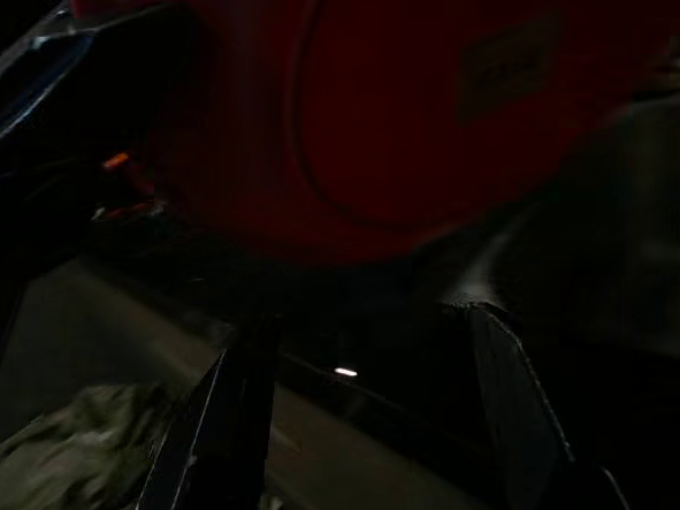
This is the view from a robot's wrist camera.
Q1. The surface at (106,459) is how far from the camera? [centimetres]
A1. 89.9 cm.

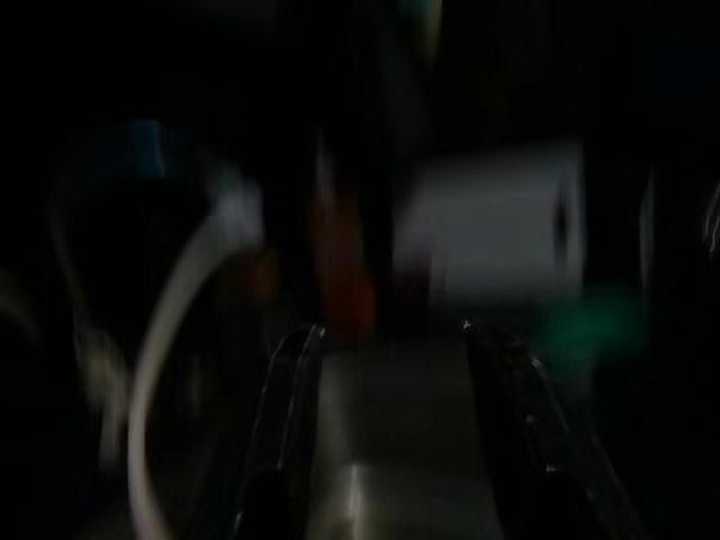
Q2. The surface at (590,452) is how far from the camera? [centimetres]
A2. 6.5 cm.

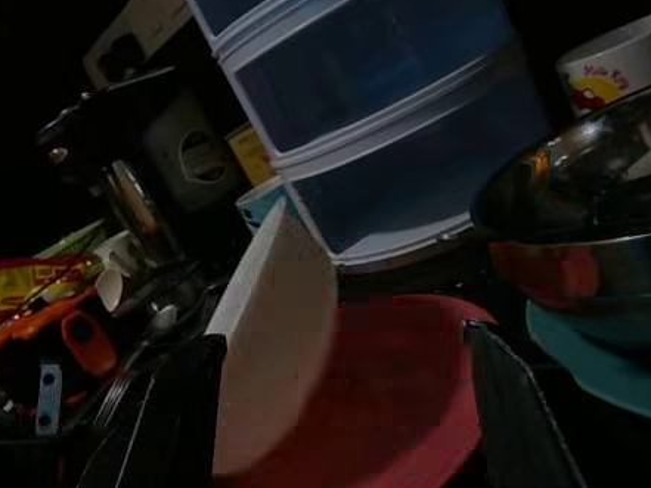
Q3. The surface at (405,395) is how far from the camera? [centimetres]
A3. 28.8 cm.

